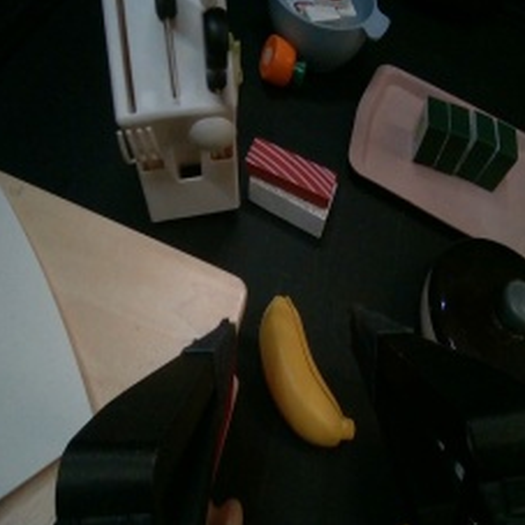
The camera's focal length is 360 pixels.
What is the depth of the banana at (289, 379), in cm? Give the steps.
Physical span ≈ 3.4 cm
Edges: (268, 390), (315, 366)
Span in pixels = √((315 − 268)² + (390 − 366)²) = 53 px
Depth = focal length × physical span ÷ span in pixels = 360 × 3.4 ÷ 53 = 23.1 cm
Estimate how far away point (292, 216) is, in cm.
32.0
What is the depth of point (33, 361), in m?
0.133
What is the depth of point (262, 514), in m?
0.232
